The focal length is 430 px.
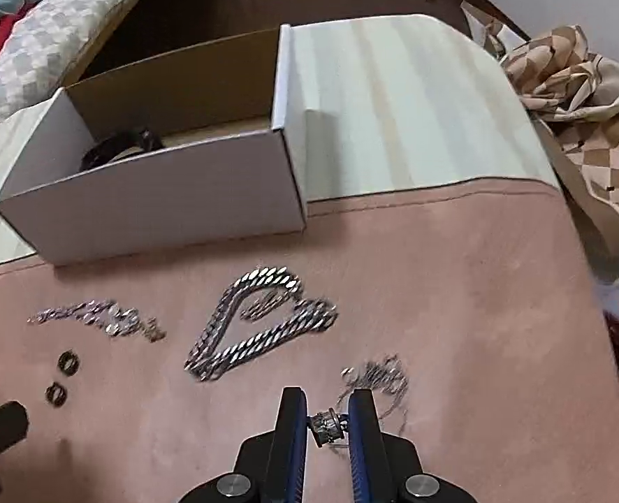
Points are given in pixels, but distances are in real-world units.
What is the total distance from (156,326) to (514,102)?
0.960 ft

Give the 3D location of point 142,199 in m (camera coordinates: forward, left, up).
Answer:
(0.209, 0.086, 0.028)

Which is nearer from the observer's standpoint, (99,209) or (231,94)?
(99,209)

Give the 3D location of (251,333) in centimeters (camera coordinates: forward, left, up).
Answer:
(20.1, 2.8, -3.9)

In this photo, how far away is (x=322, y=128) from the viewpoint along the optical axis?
0.285 metres

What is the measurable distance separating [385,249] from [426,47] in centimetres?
21.7

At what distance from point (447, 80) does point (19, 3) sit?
92.5cm

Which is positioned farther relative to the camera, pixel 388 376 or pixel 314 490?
pixel 388 376

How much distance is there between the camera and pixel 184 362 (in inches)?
7.78

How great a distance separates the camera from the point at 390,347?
0.186 meters

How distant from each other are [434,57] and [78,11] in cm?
74.9

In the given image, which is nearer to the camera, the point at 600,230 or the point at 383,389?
the point at 383,389

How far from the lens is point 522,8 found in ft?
3.300

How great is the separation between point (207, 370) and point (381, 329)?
8.3 cm

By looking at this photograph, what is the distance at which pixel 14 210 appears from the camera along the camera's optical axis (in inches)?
8.07

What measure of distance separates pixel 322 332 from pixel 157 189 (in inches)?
4.19

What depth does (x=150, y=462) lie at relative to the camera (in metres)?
0.169

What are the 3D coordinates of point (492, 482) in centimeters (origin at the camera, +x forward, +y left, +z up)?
(14.3, -7.3, -9.1)

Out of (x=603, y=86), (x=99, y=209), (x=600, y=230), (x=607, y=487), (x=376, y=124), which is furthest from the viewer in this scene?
(x=603, y=86)

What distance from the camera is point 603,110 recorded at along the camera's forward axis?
0.536 m

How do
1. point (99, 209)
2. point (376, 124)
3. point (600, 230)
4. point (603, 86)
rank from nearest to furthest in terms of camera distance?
point (99, 209) < point (376, 124) < point (600, 230) < point (603, 86)

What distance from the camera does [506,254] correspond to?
20.5 centimetres

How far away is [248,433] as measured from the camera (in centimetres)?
17.2
